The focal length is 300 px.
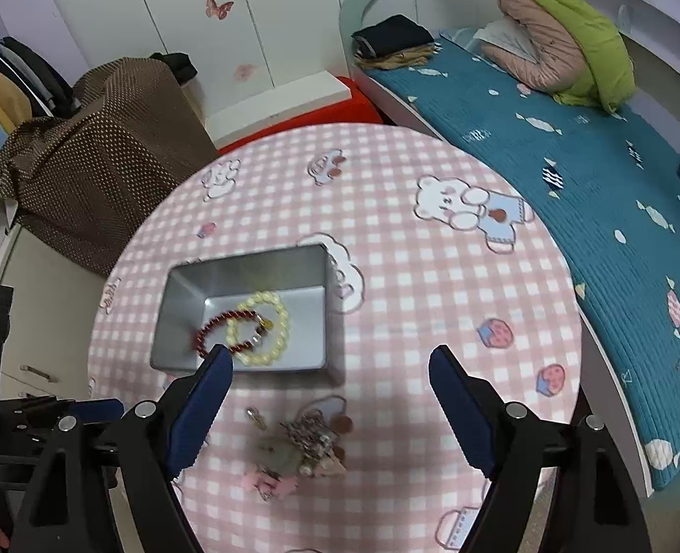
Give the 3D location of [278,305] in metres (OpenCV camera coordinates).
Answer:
(-0.056, 0.026, 0.272)

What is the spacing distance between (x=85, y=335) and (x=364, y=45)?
4.855ft

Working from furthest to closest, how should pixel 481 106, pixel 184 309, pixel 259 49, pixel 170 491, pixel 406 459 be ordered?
pixel 259 49
pixel 481 106
pixel 184 309
pixel 406 459
pixel 170 491

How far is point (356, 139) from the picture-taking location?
38.5 centimetres

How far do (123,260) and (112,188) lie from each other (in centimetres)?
39.6

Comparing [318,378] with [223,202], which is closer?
[318,378]

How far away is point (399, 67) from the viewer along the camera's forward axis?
103.8 centimetres

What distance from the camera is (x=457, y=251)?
0.275 m

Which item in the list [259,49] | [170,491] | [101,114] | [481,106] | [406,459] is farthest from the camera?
[259,49]

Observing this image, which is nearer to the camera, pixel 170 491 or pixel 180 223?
pixel 170 491

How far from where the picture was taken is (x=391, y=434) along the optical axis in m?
0.208

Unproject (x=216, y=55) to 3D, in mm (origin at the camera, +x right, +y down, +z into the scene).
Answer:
(-535, -965, 988)

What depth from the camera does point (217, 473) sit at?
0.208m

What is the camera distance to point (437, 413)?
0.687 ft

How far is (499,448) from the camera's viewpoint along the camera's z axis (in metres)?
0.062

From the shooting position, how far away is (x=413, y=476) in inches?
7.40

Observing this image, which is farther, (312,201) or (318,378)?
(312,201)

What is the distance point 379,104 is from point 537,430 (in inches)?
52.16

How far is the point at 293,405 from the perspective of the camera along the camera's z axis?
0.761 feet

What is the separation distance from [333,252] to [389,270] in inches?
2.34

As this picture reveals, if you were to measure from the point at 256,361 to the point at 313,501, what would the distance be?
0.130 metres

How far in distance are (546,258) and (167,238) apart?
0.452 meters

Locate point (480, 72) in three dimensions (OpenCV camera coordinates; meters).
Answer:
(0.608, -0.859, 0.969)
